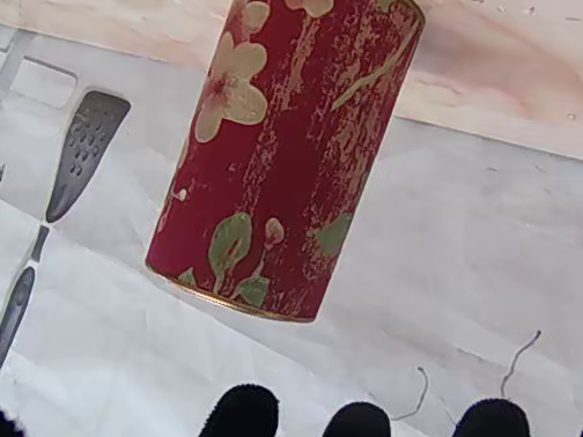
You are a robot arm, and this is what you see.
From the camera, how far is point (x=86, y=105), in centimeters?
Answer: 77.3 centimeters or so.
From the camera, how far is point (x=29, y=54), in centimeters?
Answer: 84.8 centimeters or so.
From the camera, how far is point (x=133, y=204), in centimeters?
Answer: 70.0 centimeters or so.
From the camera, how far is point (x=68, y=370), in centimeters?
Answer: 68.7 centimeters or so.
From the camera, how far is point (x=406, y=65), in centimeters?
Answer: 34.1 centimeters or so.
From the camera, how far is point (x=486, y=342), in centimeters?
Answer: 51.1 centimeters or so.
